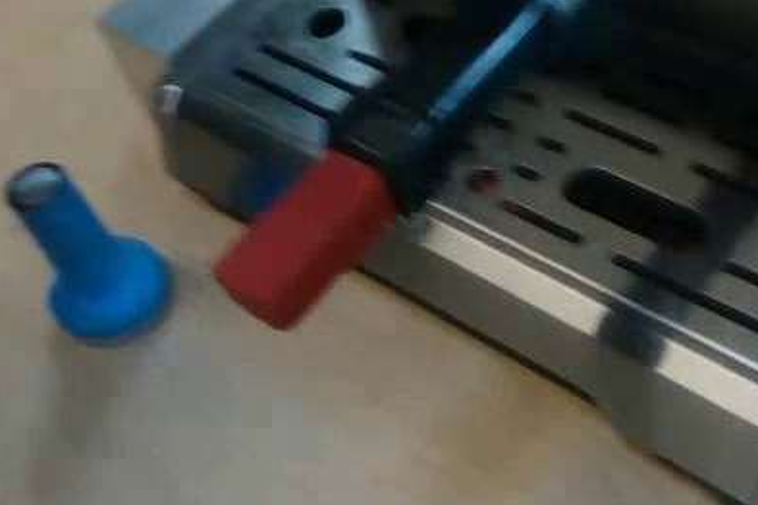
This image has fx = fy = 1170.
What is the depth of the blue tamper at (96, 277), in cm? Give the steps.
Actual span ≈ 7.4 cm
Edge pixels: (6, 200), (152, 326)
Span in the image = √((152 − 6)² + (326 − 200)²) = 193 px
Depth = focal length × actual span / span in the image = 1170 × 7.4 / 193 = 44.9 cm
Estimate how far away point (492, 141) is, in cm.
43.2
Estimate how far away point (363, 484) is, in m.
0.43
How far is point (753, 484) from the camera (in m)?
0.37
